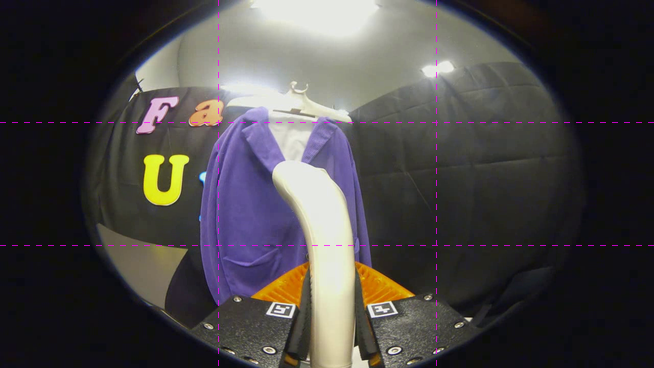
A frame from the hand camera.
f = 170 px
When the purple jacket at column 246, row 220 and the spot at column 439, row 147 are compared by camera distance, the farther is the spot at column 439, row 147.
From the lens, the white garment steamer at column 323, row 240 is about 11.2cm away.
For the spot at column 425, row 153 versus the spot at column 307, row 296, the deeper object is the spot at column 425, row 153.
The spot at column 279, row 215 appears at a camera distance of 32.2cm.
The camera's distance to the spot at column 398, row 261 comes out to 70.0cm.
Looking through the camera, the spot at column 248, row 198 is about 29.6cm away.
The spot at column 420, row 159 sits 67.8cm from the camera.
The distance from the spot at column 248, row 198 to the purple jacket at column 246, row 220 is 4.8cm.
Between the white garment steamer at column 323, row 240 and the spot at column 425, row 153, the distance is 73.2cm.
